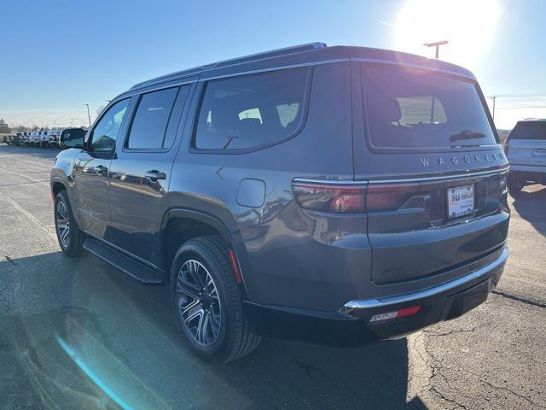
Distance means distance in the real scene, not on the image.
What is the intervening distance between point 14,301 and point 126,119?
2.09 m

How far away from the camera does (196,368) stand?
295 centimetres

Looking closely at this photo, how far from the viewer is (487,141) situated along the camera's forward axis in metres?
2.93

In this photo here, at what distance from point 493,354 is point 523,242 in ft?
11.6

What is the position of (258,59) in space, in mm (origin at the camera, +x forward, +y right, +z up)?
(2768, -94, 968)

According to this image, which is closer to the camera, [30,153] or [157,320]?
[157,320]

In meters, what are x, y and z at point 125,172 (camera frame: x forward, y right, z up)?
(3.72, -1.32, 0.29)

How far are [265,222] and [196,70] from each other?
162 cm

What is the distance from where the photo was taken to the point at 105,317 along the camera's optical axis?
146 inches

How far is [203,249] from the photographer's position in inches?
112

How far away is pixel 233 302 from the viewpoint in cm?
266

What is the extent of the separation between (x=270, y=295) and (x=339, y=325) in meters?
0.44

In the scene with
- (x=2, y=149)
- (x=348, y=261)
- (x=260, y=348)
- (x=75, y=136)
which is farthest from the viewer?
(x=2, y=149)

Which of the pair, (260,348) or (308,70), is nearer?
(308,70)

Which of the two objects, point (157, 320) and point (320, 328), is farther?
point (157, 320)

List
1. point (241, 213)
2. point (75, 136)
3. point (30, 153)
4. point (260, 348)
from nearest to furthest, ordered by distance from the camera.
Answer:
point (241, 213) < point (260, 348) < point (75, 136) < point (30, 153)

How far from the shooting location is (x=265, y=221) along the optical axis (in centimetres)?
235

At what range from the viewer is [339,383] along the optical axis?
109 inches

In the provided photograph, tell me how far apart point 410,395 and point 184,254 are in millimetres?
1792

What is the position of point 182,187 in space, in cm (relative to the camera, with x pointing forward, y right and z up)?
(299, -65, 13)

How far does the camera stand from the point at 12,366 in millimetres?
2957

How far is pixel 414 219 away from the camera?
7.27 ft

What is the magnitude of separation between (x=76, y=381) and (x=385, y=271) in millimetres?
2163
